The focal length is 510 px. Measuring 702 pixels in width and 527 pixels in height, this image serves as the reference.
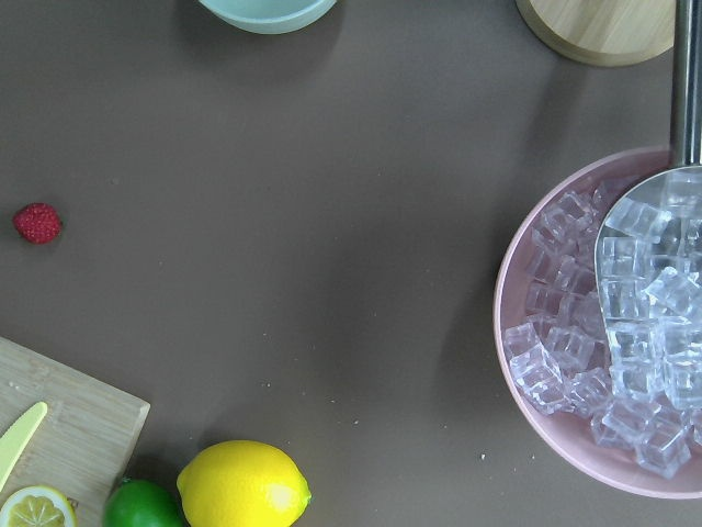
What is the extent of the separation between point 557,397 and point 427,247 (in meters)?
0.139

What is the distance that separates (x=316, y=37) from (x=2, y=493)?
424mm

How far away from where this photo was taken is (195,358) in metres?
0.396

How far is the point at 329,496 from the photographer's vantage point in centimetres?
38.6

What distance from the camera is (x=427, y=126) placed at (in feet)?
1.289

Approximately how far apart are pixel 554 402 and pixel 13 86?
1.566ft

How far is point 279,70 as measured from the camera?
15.81 inches

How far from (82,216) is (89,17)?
6.46 inches

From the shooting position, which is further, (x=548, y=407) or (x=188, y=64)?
(x=188, y=64)

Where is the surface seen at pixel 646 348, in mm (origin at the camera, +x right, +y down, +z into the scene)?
(171, 50, 294)

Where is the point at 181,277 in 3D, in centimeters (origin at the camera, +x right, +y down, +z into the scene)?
(-13.5, 1.2, 40.0)

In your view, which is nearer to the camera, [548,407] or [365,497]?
[548,407]

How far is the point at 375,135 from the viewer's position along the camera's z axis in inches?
15.54

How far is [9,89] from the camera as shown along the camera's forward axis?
41.4 cm

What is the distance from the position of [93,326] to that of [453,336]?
282 millimetres

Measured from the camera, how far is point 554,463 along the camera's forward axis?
1.237ft

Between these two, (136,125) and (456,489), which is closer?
(456,489)

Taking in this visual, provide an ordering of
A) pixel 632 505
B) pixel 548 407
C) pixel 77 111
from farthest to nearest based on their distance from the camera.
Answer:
pixel 77 111, pixel 632 505, pixel 548 407

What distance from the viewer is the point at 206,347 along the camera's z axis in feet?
1.300

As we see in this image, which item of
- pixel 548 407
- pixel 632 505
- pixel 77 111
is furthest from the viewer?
pixel 77 111

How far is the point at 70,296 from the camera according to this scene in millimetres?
404

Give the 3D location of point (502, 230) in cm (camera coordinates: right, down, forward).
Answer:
(11.5, -2.4, 38.7)

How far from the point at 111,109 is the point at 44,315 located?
0.174m
